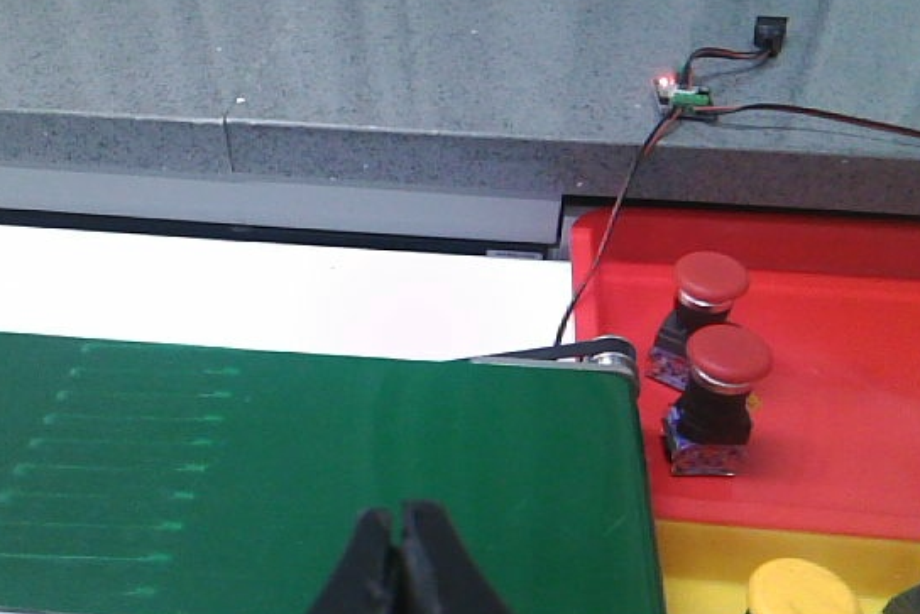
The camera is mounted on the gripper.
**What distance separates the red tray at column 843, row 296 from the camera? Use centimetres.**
~53.9 centimetres

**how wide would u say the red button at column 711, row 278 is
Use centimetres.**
~3.5 centimetres

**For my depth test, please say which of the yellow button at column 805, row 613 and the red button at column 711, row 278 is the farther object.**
the red button

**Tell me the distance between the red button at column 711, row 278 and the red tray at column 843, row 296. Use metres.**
~0.162 metres

